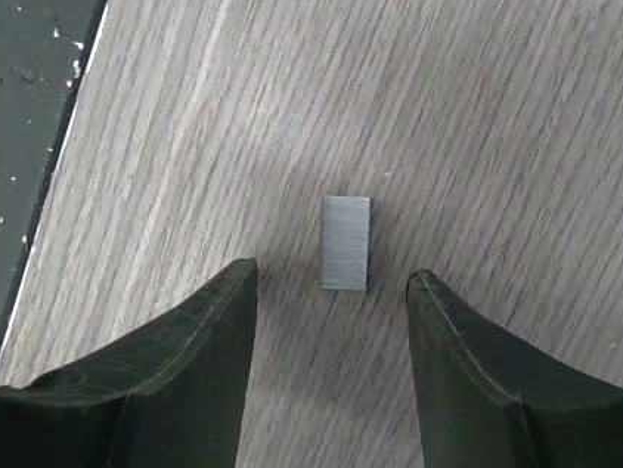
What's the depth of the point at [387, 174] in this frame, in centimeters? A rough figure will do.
15 cm

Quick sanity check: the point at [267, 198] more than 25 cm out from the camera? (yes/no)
no

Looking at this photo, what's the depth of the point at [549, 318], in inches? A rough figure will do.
6 in

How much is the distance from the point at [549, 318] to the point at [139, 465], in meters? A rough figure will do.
0.12 m

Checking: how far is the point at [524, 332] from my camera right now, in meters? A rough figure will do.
0.15 m

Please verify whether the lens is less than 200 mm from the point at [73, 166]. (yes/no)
yes

